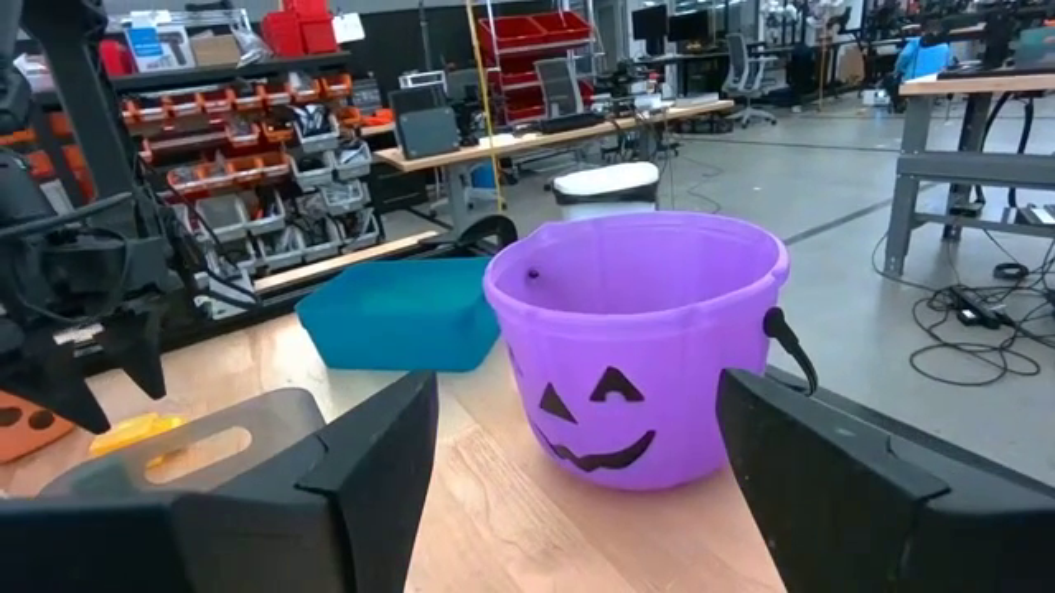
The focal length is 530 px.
I'm wondering whether the purple bucket is less wide than 90 millimetres. (Y/N)
N

In this picture, how far from the camera is the purple bucket in mm?
404 millimetres

How far is the teal bin located at <401, 315> to the purple bucket located at <632, 295> in mm?
203 millimetres

